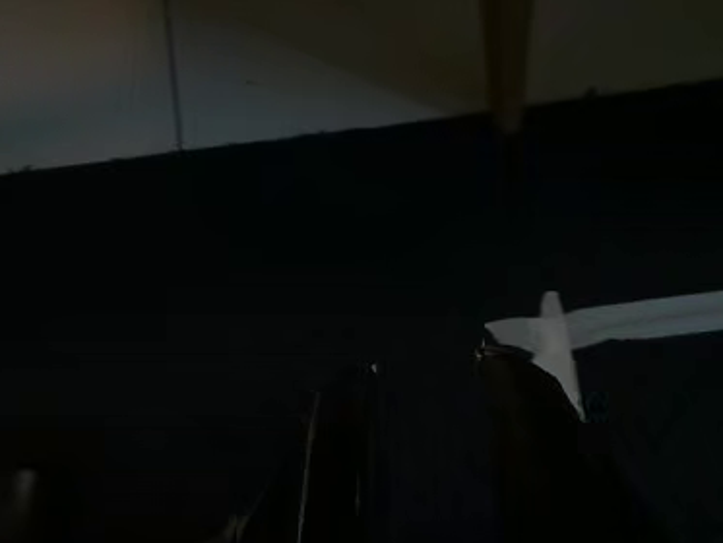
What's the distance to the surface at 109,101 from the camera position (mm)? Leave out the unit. 645
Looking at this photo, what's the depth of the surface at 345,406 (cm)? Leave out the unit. 9.2
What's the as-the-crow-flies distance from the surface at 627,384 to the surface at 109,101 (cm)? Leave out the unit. 47.2
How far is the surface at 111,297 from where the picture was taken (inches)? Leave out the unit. 24.4
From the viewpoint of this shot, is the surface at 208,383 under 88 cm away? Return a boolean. true
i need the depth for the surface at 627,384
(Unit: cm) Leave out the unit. 60.3
